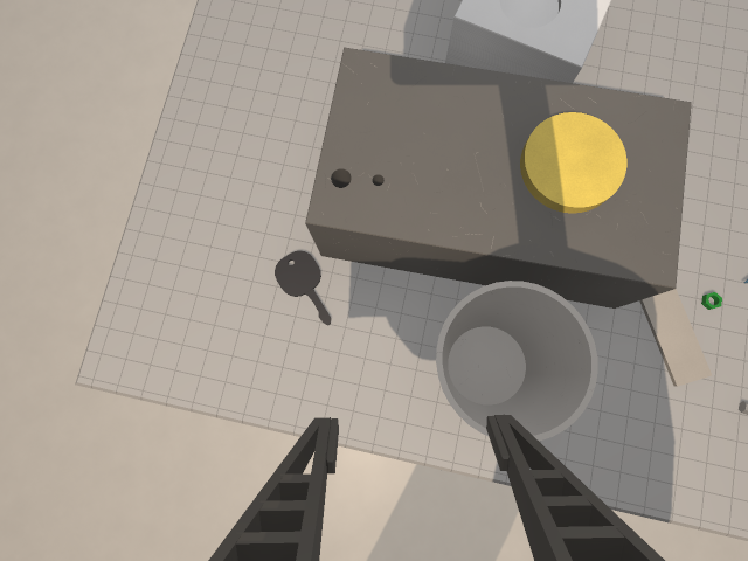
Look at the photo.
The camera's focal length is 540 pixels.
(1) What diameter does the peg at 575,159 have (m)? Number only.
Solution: 0.052
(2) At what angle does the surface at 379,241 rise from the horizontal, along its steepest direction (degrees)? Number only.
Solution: 89
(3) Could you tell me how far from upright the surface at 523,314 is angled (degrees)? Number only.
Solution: 9
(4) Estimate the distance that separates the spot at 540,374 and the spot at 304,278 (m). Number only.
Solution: 0.155
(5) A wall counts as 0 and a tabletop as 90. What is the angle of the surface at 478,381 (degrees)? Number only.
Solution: 90
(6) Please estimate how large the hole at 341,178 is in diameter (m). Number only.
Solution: 0.011
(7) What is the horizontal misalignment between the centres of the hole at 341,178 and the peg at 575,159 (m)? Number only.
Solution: 0.120
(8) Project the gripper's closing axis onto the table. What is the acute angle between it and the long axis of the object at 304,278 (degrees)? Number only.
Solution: 59
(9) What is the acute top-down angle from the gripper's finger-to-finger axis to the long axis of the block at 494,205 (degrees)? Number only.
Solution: 12
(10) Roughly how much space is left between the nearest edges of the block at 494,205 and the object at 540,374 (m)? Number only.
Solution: 0.013
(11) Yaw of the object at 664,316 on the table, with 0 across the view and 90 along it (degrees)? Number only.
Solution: 73
